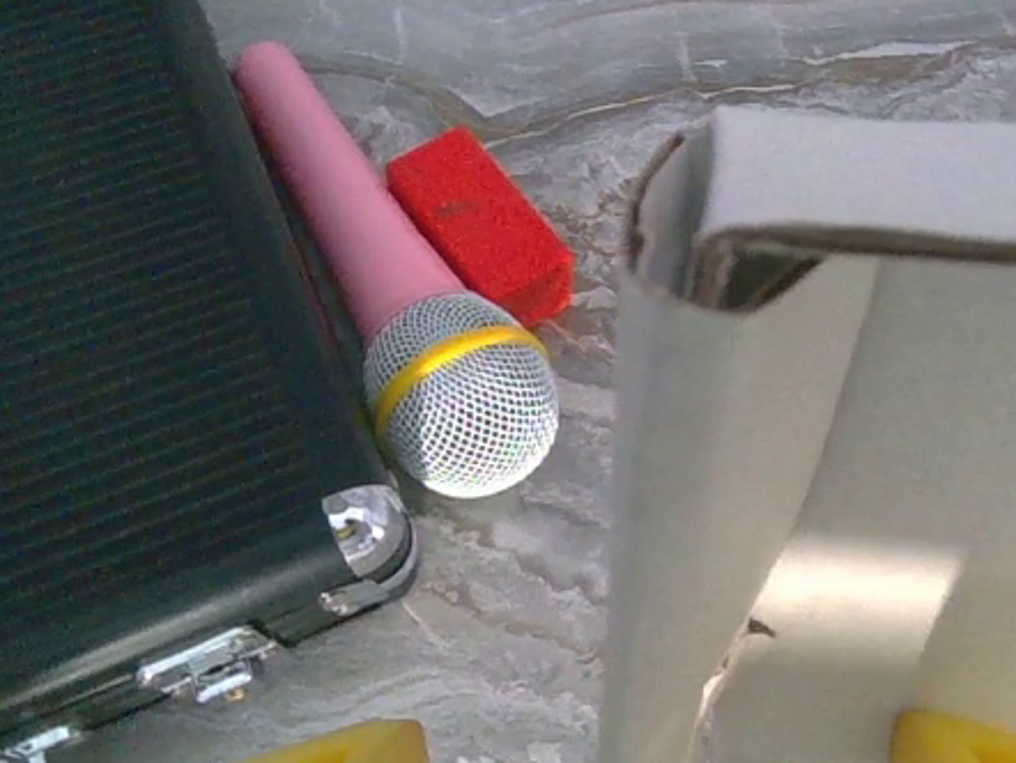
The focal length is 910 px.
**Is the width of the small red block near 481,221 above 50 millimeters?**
No.

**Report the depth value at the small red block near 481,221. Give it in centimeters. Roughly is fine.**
27 centimeters.

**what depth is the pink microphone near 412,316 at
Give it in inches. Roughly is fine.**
9 inches.

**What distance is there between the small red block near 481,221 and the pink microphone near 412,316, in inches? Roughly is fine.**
2 inches.

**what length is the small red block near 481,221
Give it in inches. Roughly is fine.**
3 inches.

